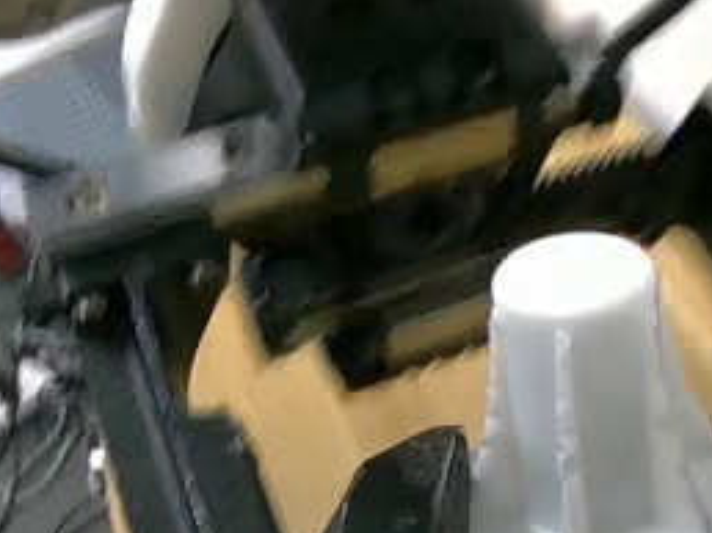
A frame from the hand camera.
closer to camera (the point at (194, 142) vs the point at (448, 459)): the point at (448, 459)
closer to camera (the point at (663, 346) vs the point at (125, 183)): the point at (663, 346)
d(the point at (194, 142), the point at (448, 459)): 0.07 m
